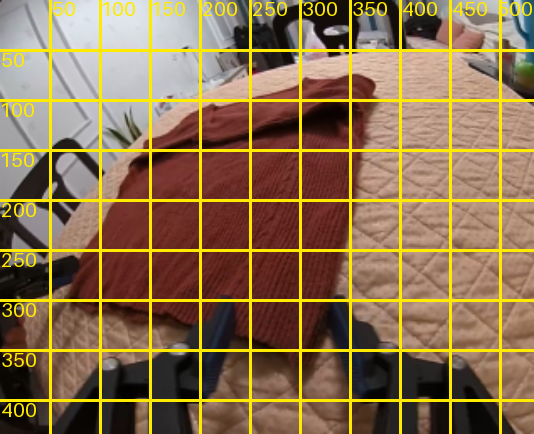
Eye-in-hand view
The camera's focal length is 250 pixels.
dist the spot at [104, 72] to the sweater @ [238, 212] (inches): 79.1
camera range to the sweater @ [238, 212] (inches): 7.3
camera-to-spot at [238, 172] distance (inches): 8.8
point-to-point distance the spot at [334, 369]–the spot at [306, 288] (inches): 1.8
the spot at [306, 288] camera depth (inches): 5.0
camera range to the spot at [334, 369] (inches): 3.8
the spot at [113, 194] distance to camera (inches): 14.1
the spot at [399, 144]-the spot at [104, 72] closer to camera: spot at [399, 144]
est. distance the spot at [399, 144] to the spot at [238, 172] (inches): 5.8
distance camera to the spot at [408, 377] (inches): 2.1
